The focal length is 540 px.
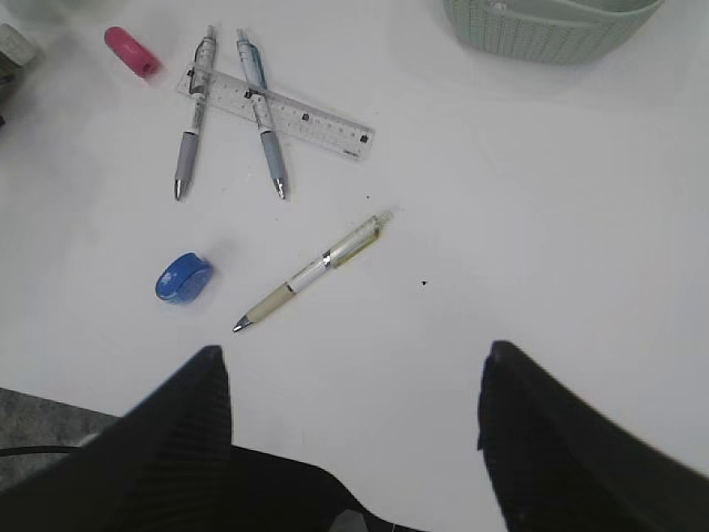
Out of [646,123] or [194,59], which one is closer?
[646,123]

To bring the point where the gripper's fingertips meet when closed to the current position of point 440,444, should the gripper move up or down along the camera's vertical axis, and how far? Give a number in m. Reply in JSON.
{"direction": "down", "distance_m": 0.119}

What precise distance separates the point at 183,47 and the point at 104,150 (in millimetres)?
110

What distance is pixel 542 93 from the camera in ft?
1.380

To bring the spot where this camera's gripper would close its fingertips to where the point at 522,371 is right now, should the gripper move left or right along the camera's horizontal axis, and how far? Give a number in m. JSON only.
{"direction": "right", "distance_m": 0.032}

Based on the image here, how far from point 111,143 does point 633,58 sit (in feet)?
1.389

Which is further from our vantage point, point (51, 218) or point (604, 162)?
point (51, 218)

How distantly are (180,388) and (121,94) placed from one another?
1.435 ft

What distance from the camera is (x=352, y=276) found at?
1.379ft

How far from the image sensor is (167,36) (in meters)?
0.470

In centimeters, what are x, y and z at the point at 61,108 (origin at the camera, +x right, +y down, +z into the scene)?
(-25.6, -11.8, 47.4)

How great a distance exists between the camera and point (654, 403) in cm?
37.9

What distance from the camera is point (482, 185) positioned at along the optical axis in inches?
16.41

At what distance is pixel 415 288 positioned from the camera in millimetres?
413

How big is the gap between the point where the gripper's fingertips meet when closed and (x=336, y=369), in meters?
0.299

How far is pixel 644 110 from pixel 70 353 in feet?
1.589

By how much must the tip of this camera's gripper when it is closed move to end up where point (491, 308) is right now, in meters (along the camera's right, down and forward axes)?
(0.101, 0.022, 0.282)

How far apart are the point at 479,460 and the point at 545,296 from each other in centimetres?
12.7

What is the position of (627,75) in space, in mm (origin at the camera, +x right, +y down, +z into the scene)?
(204, -127, 414)

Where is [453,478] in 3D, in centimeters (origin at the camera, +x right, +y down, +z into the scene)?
(6.9, 16.7, 39.0)

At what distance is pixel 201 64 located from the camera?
17.74 inches

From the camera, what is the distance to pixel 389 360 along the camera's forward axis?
1.338ft

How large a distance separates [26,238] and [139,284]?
11.0 cm

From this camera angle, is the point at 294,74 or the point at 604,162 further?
the point at 294,74

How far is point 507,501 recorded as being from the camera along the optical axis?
0.339ft
